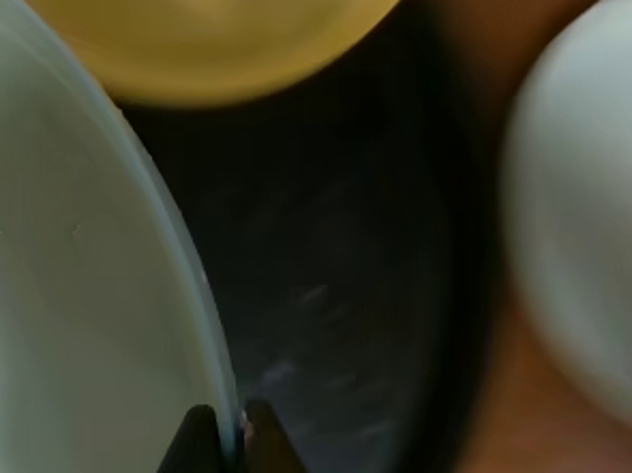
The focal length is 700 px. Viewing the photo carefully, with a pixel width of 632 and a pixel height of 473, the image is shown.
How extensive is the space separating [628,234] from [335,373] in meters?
0.134

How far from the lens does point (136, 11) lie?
0.739 feet

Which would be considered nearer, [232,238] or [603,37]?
[232,238]

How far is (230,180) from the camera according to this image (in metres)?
0.239

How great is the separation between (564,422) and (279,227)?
5.17 inches

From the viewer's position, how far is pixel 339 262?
0.250 m

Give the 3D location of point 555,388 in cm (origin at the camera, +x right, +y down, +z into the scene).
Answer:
(8.8, 5.6, 27.8)

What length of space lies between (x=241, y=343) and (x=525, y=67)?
0.517 ft

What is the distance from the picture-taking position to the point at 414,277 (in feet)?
0.852

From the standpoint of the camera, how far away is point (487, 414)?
0.267m

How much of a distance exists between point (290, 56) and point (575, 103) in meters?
0.123

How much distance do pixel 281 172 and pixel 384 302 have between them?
0.059 m

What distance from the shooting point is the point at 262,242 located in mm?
241

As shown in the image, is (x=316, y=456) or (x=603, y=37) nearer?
(x=316, y=456)

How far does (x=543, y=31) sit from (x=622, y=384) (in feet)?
0.463

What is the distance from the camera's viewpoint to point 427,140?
265mm

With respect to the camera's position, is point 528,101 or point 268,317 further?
point 528,101

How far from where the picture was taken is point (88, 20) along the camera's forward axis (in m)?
0.218

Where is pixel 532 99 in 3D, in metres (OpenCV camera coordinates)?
(0.083, -0.054, 0.285)

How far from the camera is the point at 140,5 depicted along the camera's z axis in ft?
0.741

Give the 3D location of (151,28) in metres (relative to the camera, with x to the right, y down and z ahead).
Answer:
(-0.056, -0.070, 0.227)
